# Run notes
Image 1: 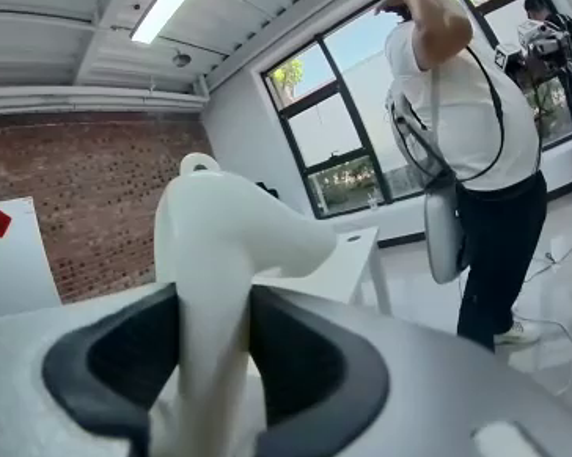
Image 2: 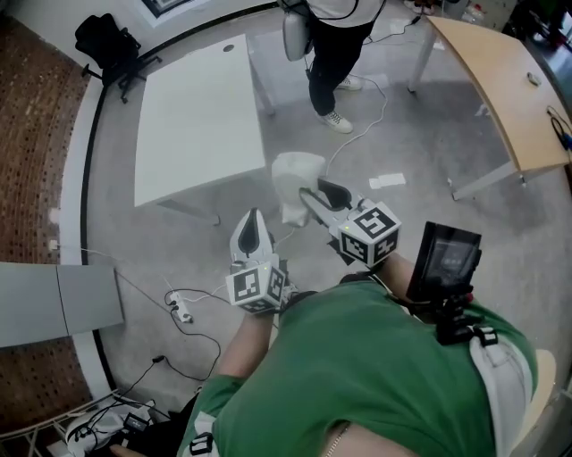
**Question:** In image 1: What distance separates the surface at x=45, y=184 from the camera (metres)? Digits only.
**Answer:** 1.41

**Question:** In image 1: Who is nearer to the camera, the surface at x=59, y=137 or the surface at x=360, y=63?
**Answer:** surface at x=59, y=137

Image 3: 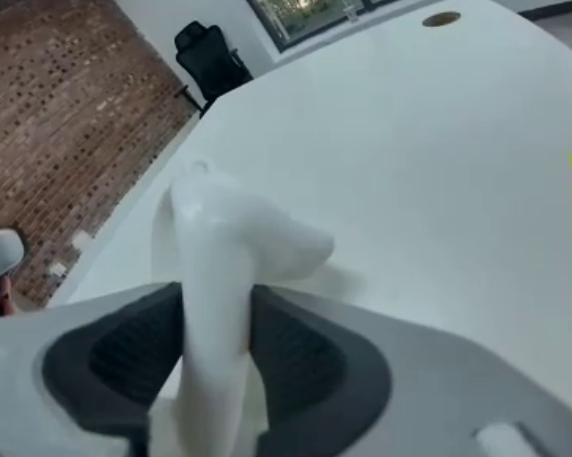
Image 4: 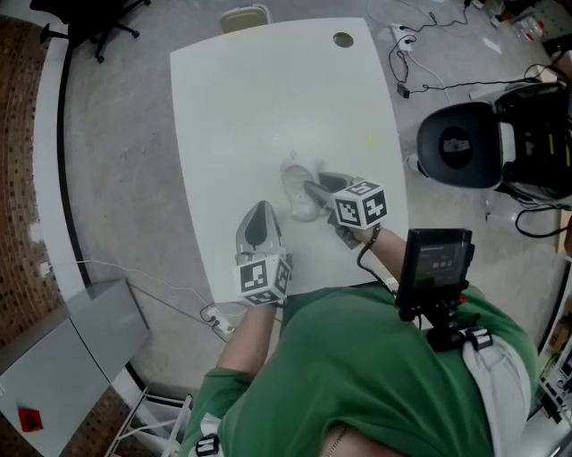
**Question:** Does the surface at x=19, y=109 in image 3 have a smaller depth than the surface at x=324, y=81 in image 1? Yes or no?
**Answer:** yes

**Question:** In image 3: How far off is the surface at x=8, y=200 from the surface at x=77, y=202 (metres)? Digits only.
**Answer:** 0.54

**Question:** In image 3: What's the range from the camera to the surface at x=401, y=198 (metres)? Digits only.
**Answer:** 0.15

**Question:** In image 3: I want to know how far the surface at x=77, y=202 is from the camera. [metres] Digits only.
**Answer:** 1.40

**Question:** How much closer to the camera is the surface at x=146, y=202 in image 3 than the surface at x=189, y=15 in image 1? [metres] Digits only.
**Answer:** 1.15

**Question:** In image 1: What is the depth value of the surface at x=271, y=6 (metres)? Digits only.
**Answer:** 1.86

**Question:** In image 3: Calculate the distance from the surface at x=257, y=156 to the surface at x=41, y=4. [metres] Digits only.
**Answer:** 2.66

